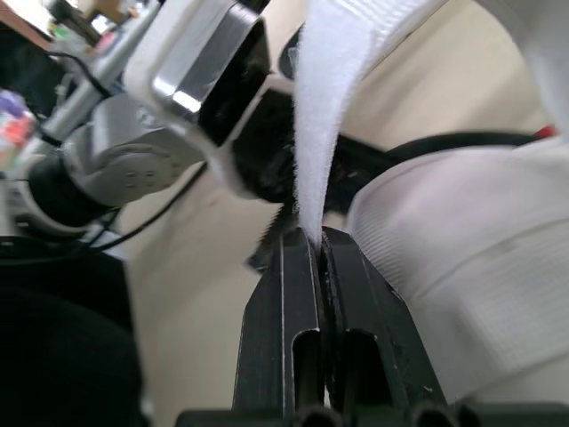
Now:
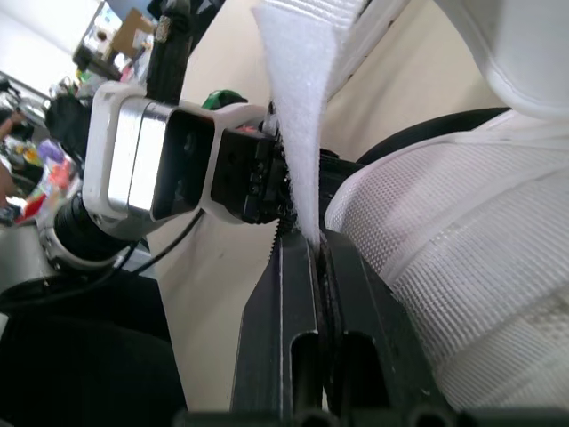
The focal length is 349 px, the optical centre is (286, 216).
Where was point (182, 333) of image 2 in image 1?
[150, 316]
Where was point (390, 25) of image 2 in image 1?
[408, 39]
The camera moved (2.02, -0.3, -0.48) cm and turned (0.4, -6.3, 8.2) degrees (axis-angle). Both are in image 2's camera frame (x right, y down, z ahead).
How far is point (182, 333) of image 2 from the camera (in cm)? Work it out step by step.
In image 1: (150, 316)
Lens distortion: small
With the camera's turn undone = (150, 316) rotated by (-0.4, 6.3, -8.2) degrees = (207, 330)
Disparity in x = 207 - 182 = 25 px
Pixels from centre = 207 - 286 = -79 px
Depth = (focal length × move right - pixels from centre × move ahead) / disparity = (349 × 2.02 - (-79) × (-0.48)) / 25 = (704.98 - 37.92) / 25 = 667.06 / 25 = 26.7 cm
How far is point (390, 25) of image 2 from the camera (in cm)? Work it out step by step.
In image 1: (408, 39)
Lens distortion: small
With the camera's turn undone = (408, 39) rotated by (-0.4, 6.3, -8.2) degrees = (424, 16)
Disparity in x = 424 - 390 = 34 px
Pixels from centre = 424 - 286 = 138 px
Depth = (focal length × move right - pixels from centre × move ahead) / disparity = (349 × 2.02 - 138 × (-0.48)) / 34 = (704.98 - (-66.24)) / 34 = 771.22 / 34 = 22.7 cm
